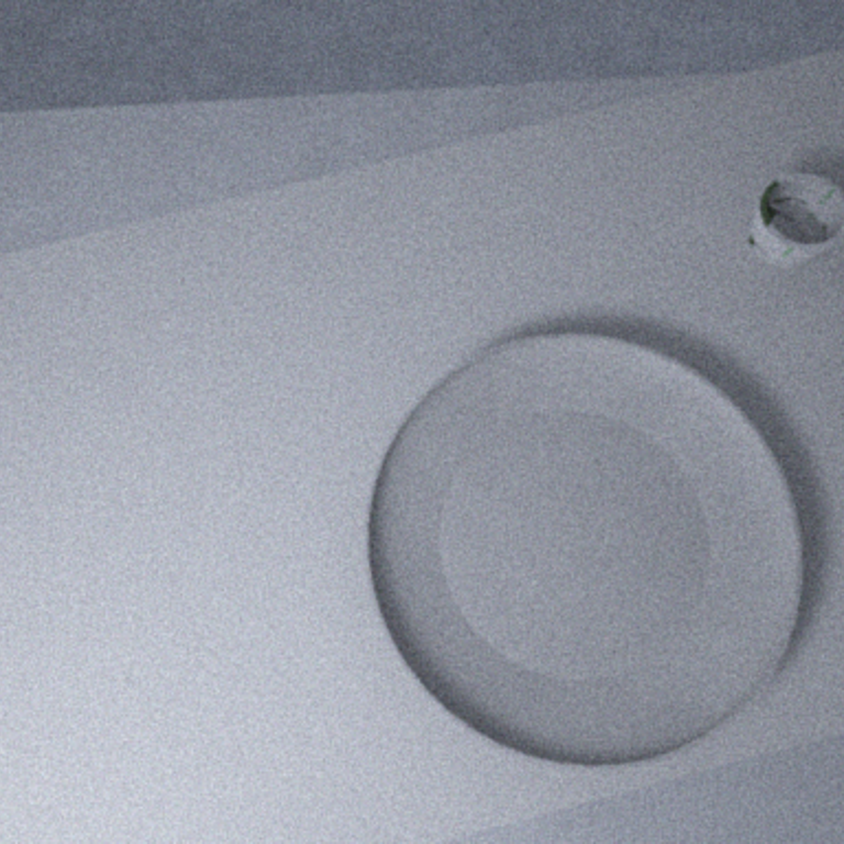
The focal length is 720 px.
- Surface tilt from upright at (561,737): 65 deg
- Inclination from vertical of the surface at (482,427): 77 deg
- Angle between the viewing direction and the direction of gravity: 17 deg
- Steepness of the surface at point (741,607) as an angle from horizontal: 18 deg
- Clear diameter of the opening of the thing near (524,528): 8 inches
